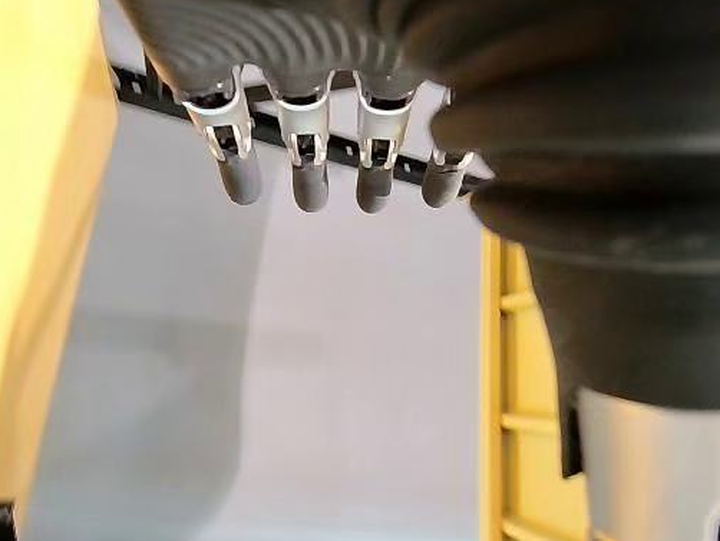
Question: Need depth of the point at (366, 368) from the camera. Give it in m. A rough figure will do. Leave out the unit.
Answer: 0.80

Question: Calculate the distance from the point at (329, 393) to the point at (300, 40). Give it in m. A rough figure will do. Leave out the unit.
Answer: 0.75

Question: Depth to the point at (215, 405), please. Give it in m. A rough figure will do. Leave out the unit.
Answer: 0.71

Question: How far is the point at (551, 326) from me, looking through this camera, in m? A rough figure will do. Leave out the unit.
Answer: 0.07

